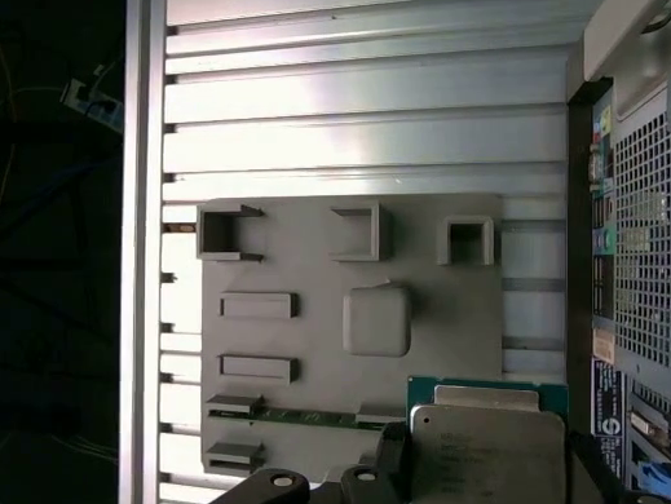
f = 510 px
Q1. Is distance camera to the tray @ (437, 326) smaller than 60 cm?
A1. yes

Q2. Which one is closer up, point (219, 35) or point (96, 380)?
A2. point (219, 35)

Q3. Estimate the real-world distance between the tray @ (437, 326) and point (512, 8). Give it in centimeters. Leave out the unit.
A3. 22.4

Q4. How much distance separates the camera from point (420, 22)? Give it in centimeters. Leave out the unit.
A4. 36.7

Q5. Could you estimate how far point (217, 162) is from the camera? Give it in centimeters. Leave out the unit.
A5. 39.7

